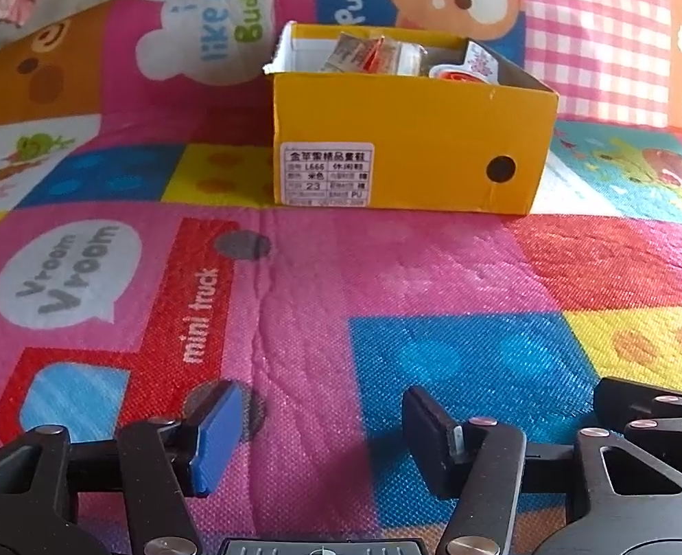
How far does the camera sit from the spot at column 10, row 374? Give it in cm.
The depth of the spot at column 10, row 374 is 15.6 centimeters.
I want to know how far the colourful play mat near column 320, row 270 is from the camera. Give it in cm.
The camera's distance to the colourful play mat near column 320, row 270 comes out to 23.4 centimeters.
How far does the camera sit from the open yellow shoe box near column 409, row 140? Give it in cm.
The camera is separated from the open yellow shoe box near column 409, row 140 by 26.4 centimeters.
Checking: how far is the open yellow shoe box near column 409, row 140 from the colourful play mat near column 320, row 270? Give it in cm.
The open yellow shoe box near column 409, row 140 and the colourful play mat near column 320, row 270 sit about 8.8 centimeters from each other.
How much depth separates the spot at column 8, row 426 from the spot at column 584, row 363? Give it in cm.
In this image, the spot at column 584, row 363 is behind the spot at column 8, row 426 by roughly 5.8 centimeters.
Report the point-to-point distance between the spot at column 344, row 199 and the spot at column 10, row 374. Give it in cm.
Measured in 3D, the distance from the spot at column 344, row 199 to the spot at column 10, row 374 is 19.3 centimeters.
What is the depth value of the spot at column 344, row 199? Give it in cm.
The distance between the lens and the spot at column 344, row 199 is 28.4 centimeters.
